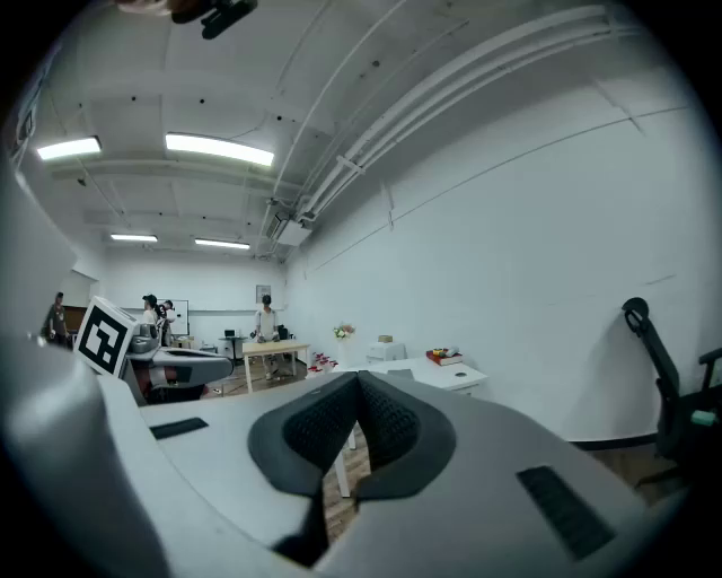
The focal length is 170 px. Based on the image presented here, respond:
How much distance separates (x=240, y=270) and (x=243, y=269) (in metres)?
0.080

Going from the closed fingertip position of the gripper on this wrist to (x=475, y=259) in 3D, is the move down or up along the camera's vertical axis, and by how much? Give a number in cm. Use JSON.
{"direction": "up", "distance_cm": 26.6}

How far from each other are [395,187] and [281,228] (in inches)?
97.20

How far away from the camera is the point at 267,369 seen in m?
3.155

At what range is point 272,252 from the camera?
4.833 metres

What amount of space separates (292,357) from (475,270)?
363.7cm

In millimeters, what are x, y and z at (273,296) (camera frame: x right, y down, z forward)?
(-2816, 338, 5328)

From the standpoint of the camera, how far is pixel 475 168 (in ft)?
3.657

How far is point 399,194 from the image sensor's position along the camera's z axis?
5.955ft

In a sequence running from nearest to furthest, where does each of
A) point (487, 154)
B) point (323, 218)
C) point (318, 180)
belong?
point (487, 154)
point (318, 180)
point (323, 218)

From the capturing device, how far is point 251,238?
4250 millimetres

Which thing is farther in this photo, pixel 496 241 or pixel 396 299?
pixel 396 299

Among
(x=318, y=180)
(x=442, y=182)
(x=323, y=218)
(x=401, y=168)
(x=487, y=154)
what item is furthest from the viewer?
(x=323, y=218)

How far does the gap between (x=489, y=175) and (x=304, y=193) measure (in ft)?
8.803

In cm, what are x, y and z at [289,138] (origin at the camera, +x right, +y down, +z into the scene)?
(-104.3, -224.9, 199.7)

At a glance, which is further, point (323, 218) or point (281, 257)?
point (281, 257)

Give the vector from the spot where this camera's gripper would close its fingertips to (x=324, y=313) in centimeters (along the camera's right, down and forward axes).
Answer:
(-63.9, 46.5, 308.8)

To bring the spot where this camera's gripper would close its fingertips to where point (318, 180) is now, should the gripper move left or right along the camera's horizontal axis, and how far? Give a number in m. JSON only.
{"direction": "left", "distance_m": 0.685}

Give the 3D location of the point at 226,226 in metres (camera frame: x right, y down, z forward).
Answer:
(-3.409, -1.550, 3.624)

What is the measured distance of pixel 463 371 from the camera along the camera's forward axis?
85.5 centimetres

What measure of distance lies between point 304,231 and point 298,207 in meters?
0.654

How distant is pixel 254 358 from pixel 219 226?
3.803 metres

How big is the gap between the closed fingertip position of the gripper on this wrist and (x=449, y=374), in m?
1.052

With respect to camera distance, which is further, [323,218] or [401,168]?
[323,218]

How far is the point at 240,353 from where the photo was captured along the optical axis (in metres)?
4.265

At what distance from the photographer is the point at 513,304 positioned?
935mm

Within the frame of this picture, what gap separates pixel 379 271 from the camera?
2.045 meters
